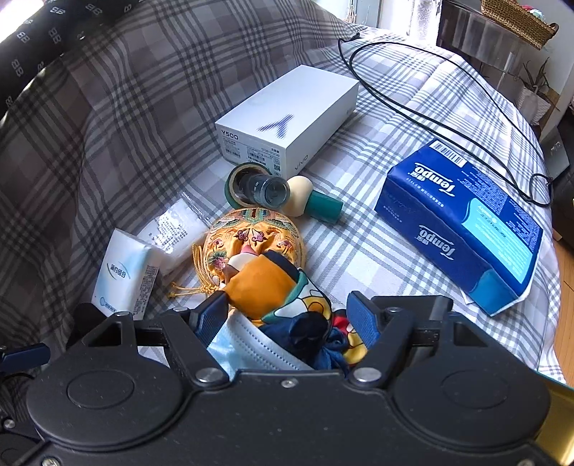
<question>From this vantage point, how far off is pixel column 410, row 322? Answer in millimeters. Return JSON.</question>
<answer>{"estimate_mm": 81}</answer>
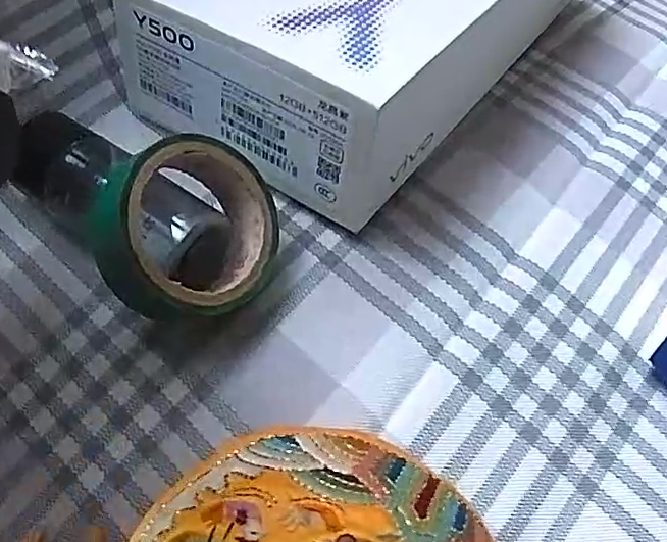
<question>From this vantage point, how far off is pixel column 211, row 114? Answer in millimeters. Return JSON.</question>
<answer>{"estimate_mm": 225}</answer>
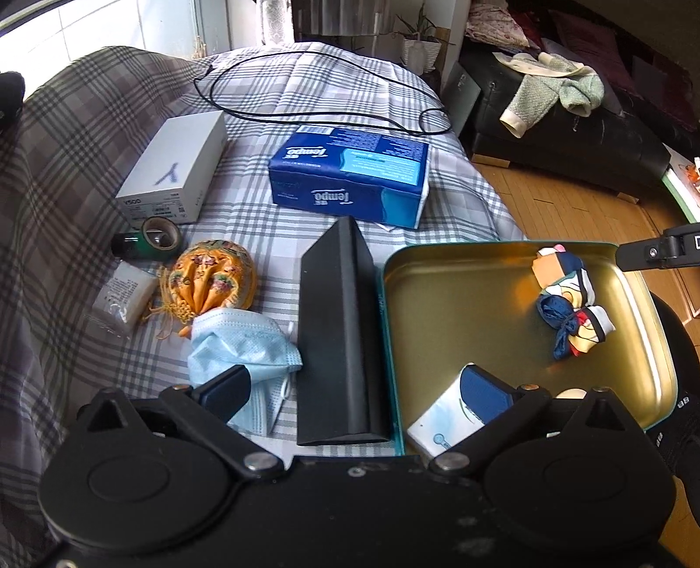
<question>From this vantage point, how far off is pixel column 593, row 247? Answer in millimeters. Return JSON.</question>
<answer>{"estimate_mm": 305}</answer>
